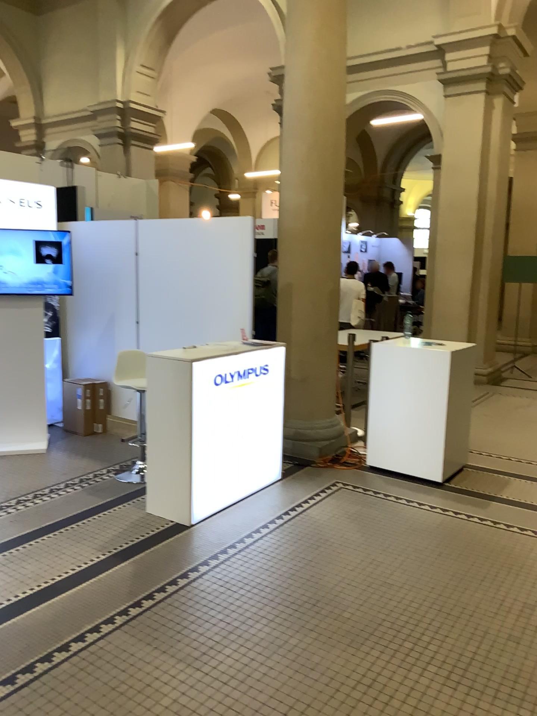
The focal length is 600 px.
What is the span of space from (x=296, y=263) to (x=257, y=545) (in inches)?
93.5

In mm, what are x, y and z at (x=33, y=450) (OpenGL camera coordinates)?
(-1971, -788, -4980)

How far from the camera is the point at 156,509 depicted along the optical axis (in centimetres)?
371

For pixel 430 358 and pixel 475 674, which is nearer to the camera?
pixel 475 674

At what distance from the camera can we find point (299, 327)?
4934 mm

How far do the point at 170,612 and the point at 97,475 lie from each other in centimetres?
197

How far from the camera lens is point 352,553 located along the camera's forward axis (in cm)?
326

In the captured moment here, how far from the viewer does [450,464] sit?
14.6ft

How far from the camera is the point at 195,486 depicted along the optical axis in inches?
141

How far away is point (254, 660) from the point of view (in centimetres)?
236

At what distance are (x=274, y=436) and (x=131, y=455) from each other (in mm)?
1268

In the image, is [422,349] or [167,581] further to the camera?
[422,349]

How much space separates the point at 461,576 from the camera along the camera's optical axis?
3.04 meters

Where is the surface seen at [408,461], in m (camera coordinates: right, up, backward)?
(1.04, -0.79, -4.46)

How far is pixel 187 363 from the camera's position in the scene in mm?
3498

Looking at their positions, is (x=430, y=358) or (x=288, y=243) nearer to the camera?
(x=430, y=358)

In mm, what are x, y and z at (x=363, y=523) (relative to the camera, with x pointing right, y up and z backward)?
(578, -1028, -3670)

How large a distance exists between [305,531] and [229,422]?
2.73 feet

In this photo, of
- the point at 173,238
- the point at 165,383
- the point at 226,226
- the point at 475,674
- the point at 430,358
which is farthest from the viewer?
the point at 173,238

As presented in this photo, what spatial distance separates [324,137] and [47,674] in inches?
160

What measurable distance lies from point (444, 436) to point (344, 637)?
84.0 inches

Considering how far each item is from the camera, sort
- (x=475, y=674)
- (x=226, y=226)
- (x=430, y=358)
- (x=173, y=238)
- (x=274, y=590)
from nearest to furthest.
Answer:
1. (x=475, y=674)
2. (x=274, y=590)
3. (x=430, y=358)
4. (x=226, y=226)
5. (x=173, y=238)

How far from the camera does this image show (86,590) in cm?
282
